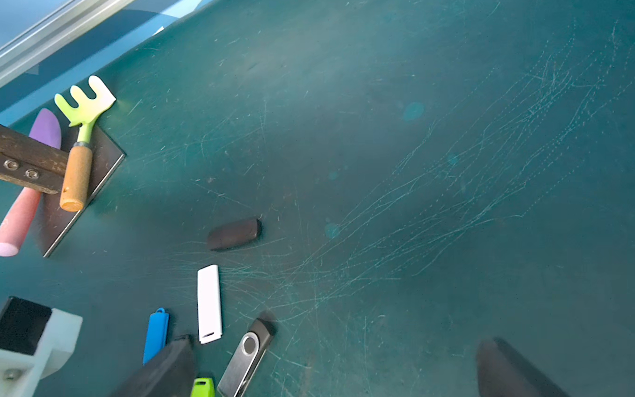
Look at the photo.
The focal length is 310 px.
### Does the gap between the lens and the spot at (521, 92) exceed 150 millimetres? Return a boolean.
true

### What is the distance between the camera and the spot at (207, 71)? Answer in a sentence.
The distance from the camera to the spot at (207, 71) is 413 millimetres.

### What's the spatial distance between the spot at (324, 50) and the spot at (615, 396)? Answer in a sentence.
As the crow flies, the spot at (324, 50) to the spot at (615, 396) is 347 millimetres.

### State how much farther from the camera the spot at (324, 50) is than the spot at (293, 249). Answer in a sentence.
The distance from the camera to the spot at (324, 50) exceeds that to the spot at (293, 249) by 75 millimetres.

